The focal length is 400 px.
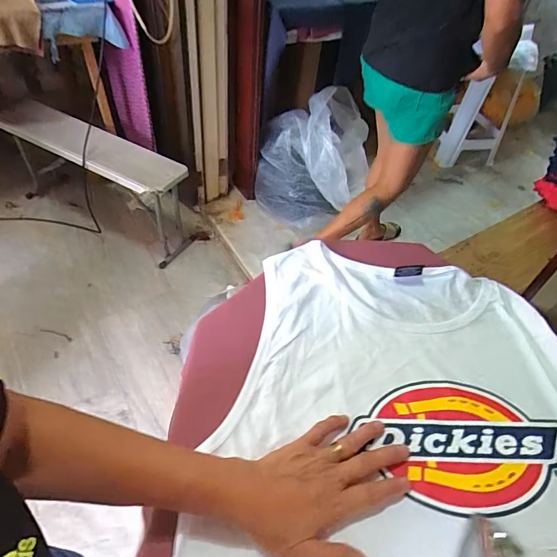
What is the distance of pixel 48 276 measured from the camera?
1509 mm

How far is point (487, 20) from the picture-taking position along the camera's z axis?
940 mm

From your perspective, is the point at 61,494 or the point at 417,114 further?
the point at 417,114

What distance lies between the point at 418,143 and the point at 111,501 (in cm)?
127.1

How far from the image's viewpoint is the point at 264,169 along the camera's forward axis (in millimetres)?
1679

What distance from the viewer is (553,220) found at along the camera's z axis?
1178mm

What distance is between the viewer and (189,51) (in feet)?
3.966

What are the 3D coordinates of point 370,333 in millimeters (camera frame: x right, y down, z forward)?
(117, 70, 505)

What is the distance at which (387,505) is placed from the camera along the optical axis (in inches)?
14.81

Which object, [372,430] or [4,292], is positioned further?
[4,292]

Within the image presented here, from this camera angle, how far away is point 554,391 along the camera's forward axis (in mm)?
451

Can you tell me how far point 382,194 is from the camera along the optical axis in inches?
53.33

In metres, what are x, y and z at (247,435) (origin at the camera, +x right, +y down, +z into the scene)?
(-0.032, 0.165, 0.417)

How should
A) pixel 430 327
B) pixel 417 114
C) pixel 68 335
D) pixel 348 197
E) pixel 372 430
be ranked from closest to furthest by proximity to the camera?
pixel 372 430, pixel 430 327, pixel 417 114, pixel 68 335, pixel 348 197

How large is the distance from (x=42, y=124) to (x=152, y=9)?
2.056 feet

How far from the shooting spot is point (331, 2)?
4.680 ft

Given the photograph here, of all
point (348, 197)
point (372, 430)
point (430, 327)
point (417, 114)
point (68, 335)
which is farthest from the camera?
point (348, 197)

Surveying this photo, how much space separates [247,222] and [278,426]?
1413 millimetres

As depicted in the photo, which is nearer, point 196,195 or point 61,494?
point 61,494

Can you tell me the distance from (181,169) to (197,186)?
0.977 feet

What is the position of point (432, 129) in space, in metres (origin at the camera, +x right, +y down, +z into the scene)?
(0.478, -0.464, 1.239)

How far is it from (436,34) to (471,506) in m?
1.189

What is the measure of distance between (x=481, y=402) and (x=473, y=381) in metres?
0.025
